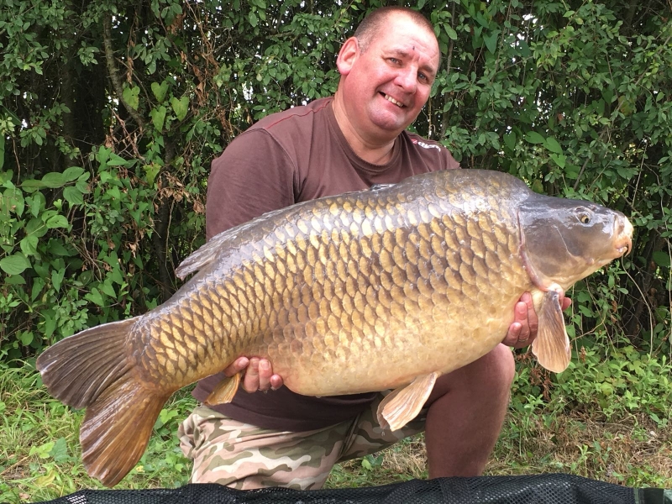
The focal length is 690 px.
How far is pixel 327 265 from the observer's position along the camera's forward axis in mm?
1337

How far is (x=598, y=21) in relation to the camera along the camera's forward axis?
265 cm

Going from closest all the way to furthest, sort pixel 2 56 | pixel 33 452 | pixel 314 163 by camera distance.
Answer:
pixel 314 163 < pixel 33 452 < pixel 2 56

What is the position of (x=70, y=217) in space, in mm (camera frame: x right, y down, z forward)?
(-1121, -147, 2918)

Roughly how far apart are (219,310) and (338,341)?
0.79 feet

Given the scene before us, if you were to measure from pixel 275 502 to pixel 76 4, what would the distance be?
2.39 meters

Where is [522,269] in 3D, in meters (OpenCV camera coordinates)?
(0.37, 0.03, 1.37)

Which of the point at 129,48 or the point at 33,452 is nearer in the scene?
the point at 33,452

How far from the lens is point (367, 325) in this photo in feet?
4.41

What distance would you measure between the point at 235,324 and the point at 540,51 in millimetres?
1838

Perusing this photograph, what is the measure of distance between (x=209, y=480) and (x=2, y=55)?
6.75 feet

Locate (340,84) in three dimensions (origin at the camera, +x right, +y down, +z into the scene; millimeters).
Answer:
(13, -466, 1920)

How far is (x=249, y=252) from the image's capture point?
4.46 ft

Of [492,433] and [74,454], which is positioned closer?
[492,433]

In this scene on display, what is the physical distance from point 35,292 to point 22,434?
23.6 inches

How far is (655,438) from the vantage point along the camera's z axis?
98.8 inches

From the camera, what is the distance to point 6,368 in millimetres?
2781

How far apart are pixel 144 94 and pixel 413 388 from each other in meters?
2.17

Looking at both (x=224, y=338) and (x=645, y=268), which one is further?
(x=645, y=268)

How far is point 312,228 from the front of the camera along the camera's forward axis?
53.4 inches

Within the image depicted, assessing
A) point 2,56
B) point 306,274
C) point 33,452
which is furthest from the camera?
point 2,56

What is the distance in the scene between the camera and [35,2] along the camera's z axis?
266 centimetres

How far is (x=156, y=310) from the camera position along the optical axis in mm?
1361
